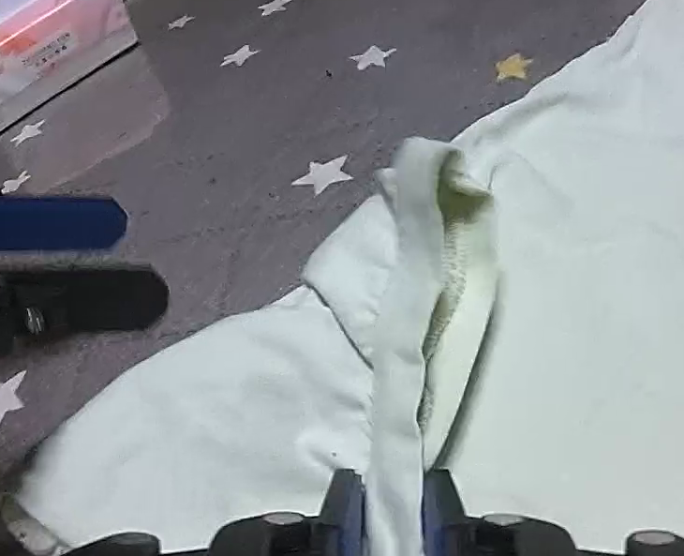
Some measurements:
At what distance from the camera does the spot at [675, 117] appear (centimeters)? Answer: It's about 25.3 cm away.
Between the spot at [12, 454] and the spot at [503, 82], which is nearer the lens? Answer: Looks like the spot at [12, 454].
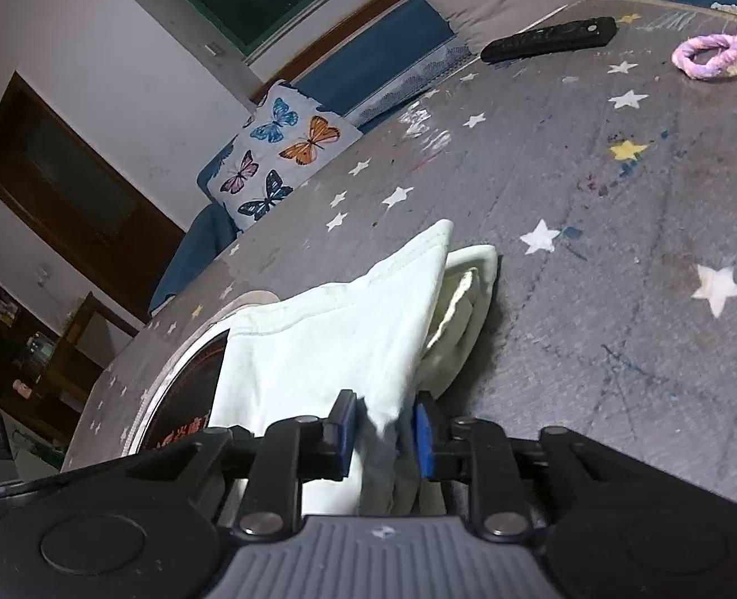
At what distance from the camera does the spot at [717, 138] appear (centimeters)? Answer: It's about 14.3 cm away.
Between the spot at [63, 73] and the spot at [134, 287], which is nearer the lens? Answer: Looks like the spot at [63, 73].
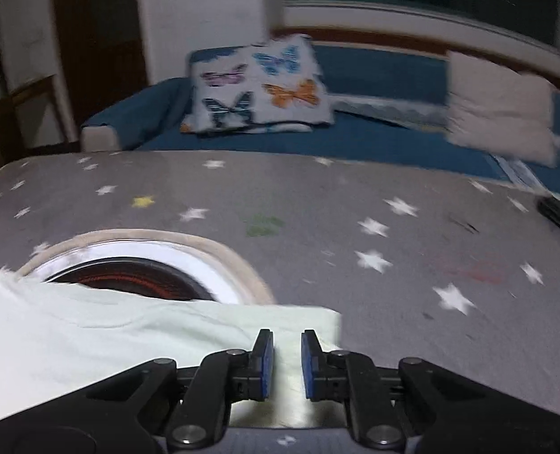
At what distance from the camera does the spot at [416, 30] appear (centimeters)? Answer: It's about 177.1 cm away.
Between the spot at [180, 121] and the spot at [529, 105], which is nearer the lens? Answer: Looks like the spot at [529, 105].
